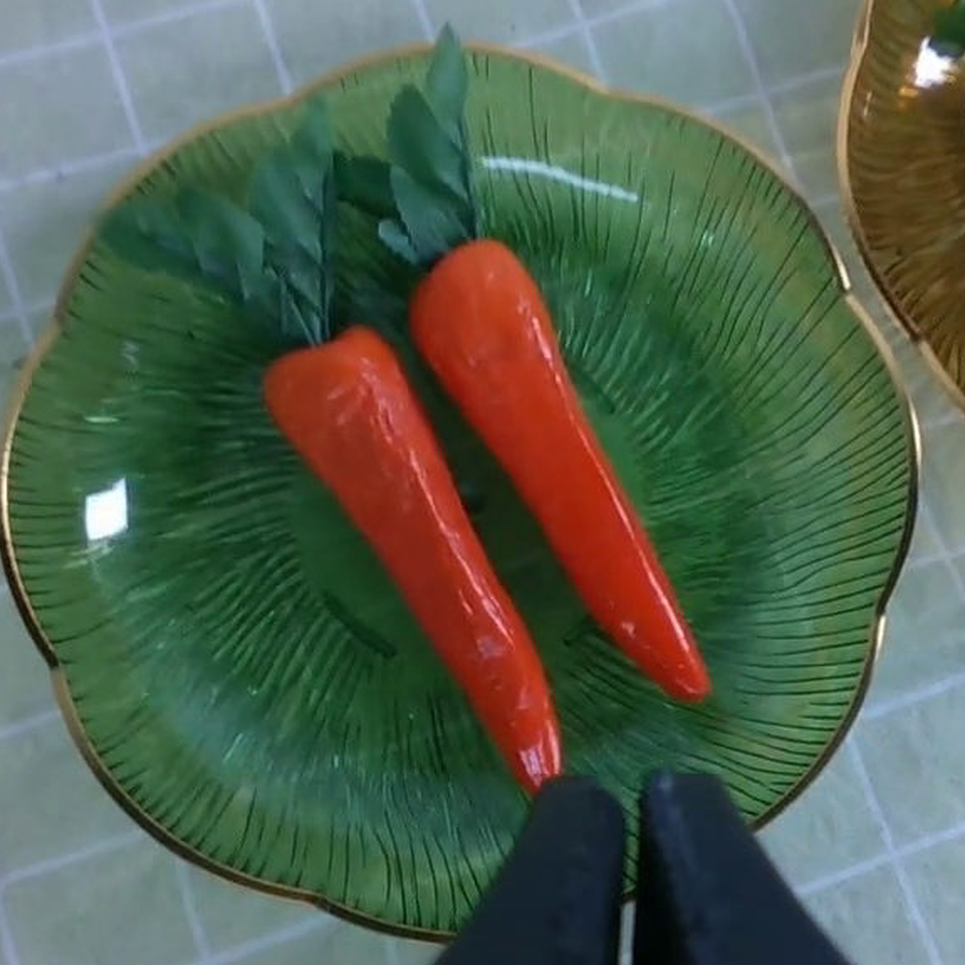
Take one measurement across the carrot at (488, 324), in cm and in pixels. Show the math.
Actual size ≈ 16.8 cm
Opposite edges: (398, 95), (615, 644)
Size in pixels = √((615 - 398)² + (644 - 95)²) = 590 px
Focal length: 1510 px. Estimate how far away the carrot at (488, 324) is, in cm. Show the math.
Distance from the camera = focal length × actual size / size in pixels = 1510 × 16.8 / 590 = 43.0 cm
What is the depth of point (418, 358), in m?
0.446
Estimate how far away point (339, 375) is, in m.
0.414
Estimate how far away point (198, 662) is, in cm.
43.1
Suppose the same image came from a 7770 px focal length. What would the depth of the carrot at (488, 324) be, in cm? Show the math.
Distance from the camera = focal length × actual size / size in pixels = 7770 × 16.8 / 590 = 221.2 cm
